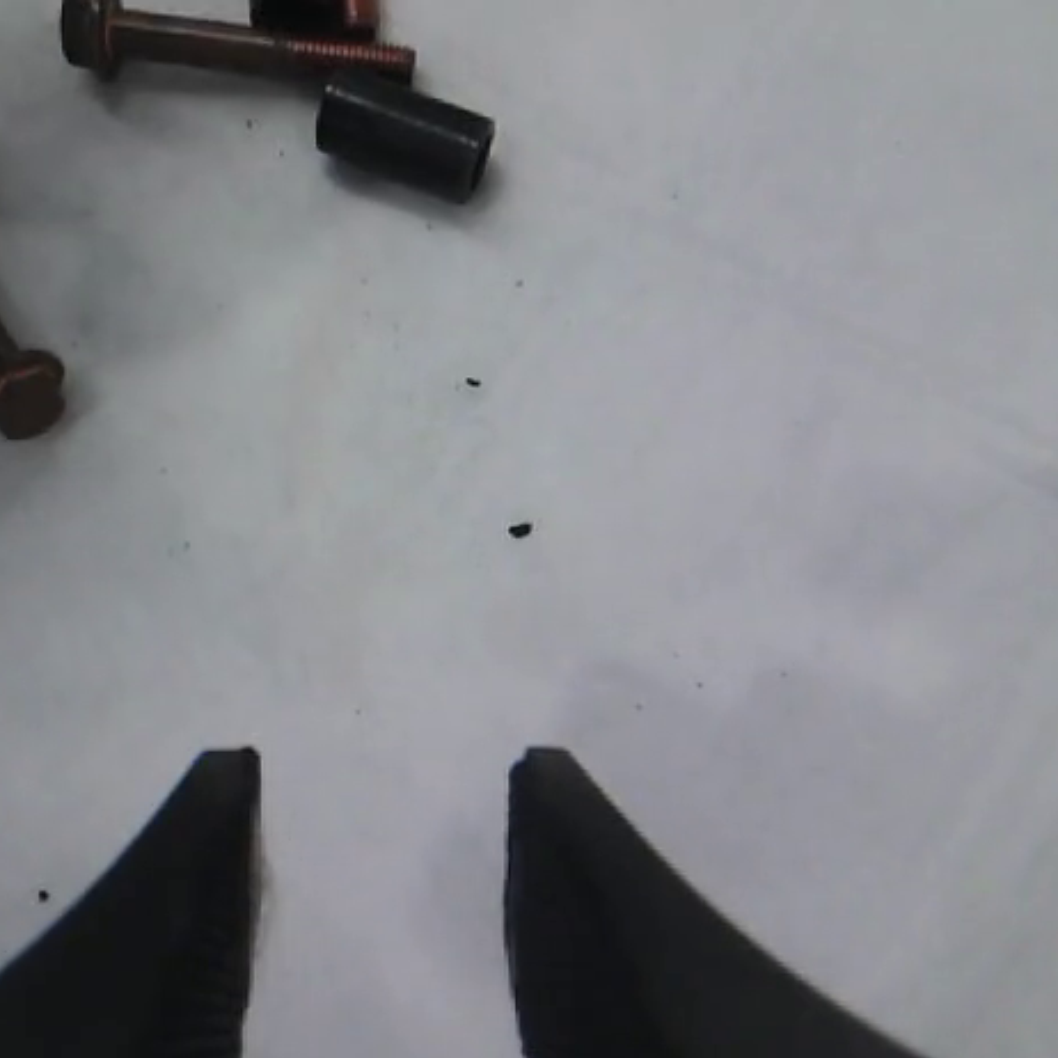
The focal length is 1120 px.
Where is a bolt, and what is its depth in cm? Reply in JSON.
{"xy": [106, 33], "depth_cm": 24.0}
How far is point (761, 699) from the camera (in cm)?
22.2
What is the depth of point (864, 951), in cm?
21.2
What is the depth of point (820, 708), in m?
0.221
